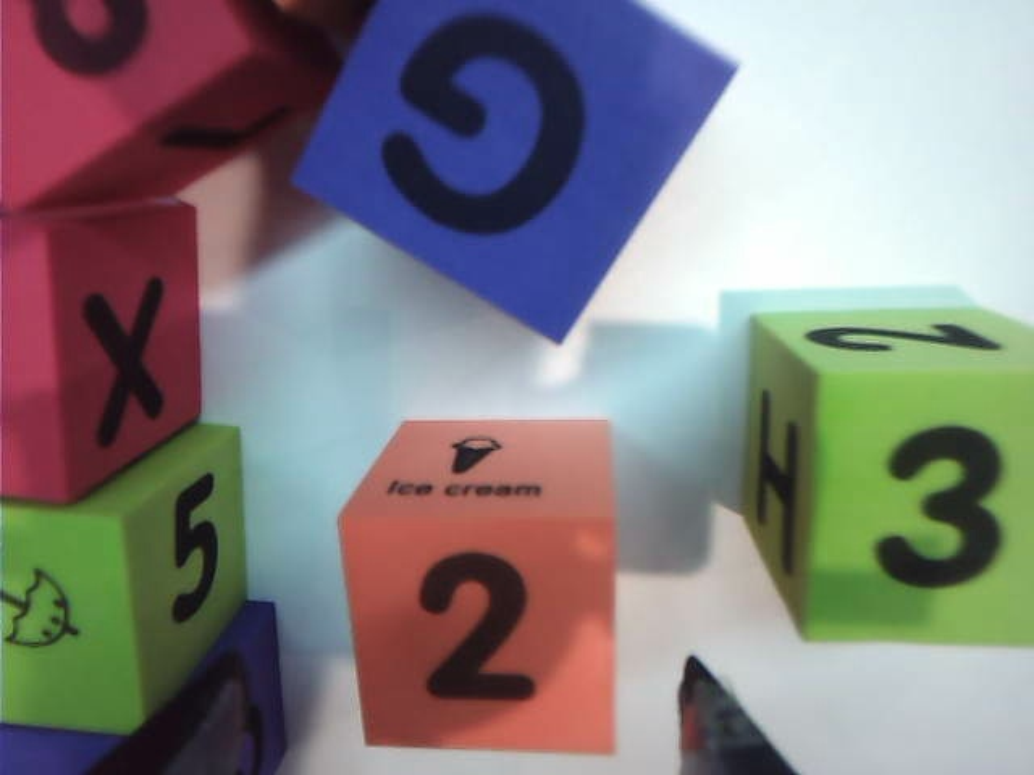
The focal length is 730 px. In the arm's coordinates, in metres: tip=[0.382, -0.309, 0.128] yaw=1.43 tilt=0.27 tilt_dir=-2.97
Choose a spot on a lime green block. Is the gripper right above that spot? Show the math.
Lime green block: at (123, 580)
Where the gripper would land: (496, 555)
Offset right in the image: about -0.070 m
Offset up in the image: about -0.011 m
Image right, in the arm's axes = (cos(yaw), sin(yaw)) = (cos(1.43), sin(1.43)) = (0.140, 0.990)
Image up, in the arm's axes = (-sin(yaw), cos(yaw)) = (-0.990, 0.140)
Move = offset right * image right + offset up * image up = -0.070 * (0.140, 0.990) + (-0.011) * (-0.990, 0.140) = (0.001, -0.071) m
New position = tip + move = (0.382, -0.309) + (0.001, -0.071) = (0.383, -0.380) m
Distance to move = sqrt(0.001^2 + (-0.071)^2) = 0.071 m
Lined up (within 0.02 m)? 0.071 >= 0.02, so no
